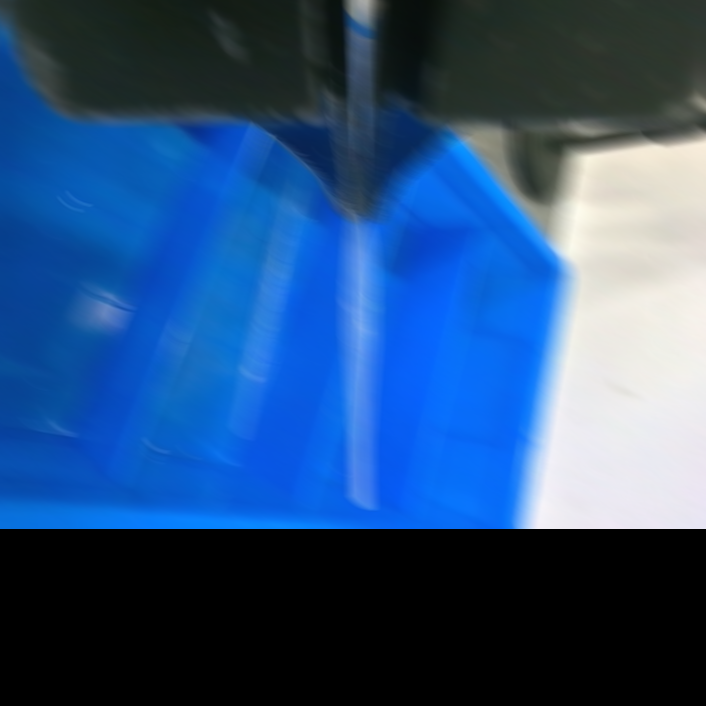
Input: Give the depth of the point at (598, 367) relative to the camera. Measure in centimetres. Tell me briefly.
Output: The point at (598, 367) sits about 48.7 cm away.
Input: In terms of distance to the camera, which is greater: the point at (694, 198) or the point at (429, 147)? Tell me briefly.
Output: The point at (694, 198) is further.
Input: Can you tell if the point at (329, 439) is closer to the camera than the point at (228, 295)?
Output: No
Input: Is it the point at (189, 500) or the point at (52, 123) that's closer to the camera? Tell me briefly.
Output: The point at (189, 500) is in front.
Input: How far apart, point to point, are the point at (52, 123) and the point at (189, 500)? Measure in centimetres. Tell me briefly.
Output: I get 15.1 cm.
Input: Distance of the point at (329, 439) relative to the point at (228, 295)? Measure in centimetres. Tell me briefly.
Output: The distance is about 11.3 cm.
